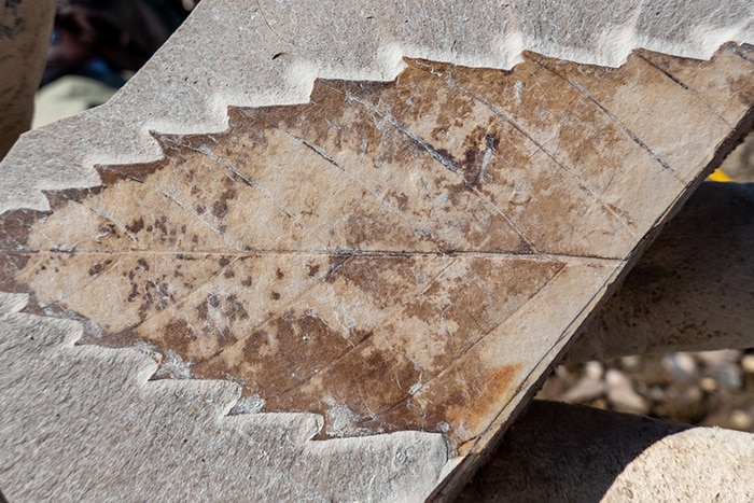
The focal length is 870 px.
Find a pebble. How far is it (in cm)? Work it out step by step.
Position in the image: (624, 393)
Edge pixels: (606, 372), (640, 413)
Size in pixels = √((640 - 606)² + (413 - 372)²) = 53 px
Real size ≈ 3.5 cm
Distance = focal length × real size / size in pixels = 870 × 3.5 / 53 = 57.5 cm
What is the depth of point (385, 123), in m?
0.323
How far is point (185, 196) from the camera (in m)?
0.326
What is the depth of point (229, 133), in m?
0.327
